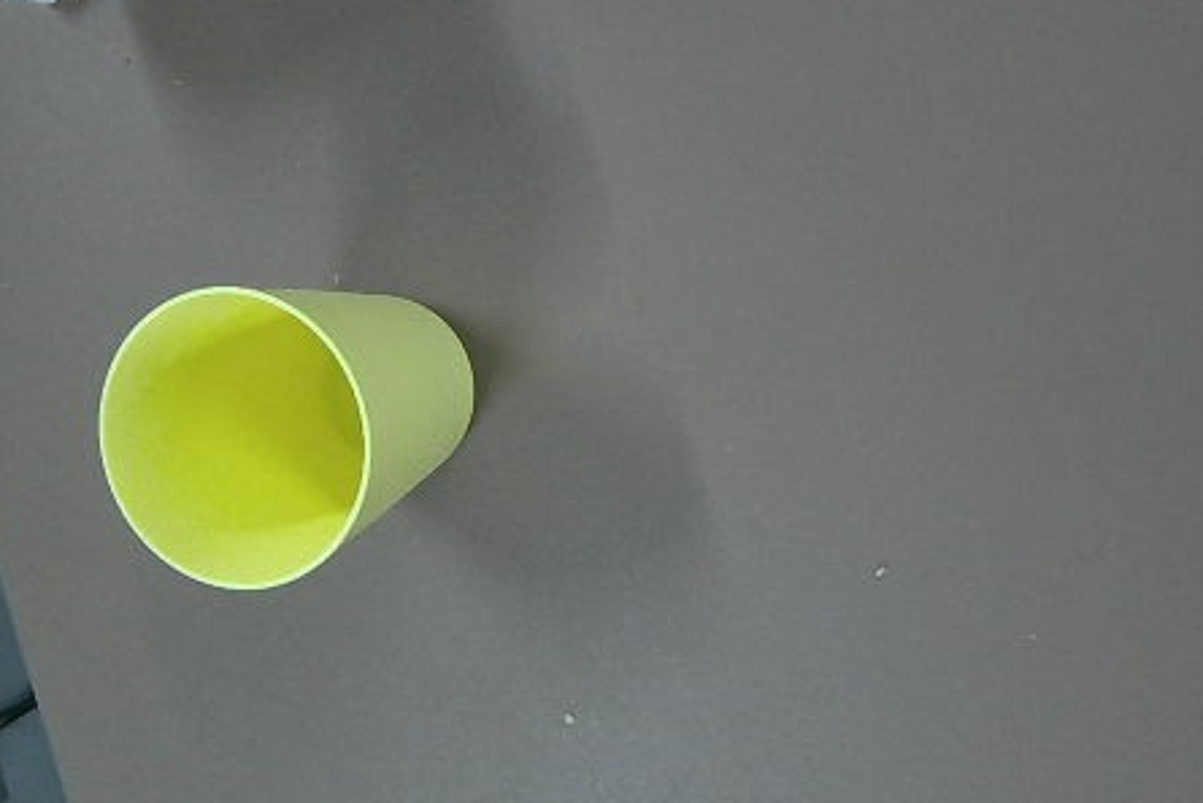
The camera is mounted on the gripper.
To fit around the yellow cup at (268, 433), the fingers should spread 0.096m.
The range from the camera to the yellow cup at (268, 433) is 0.373m.
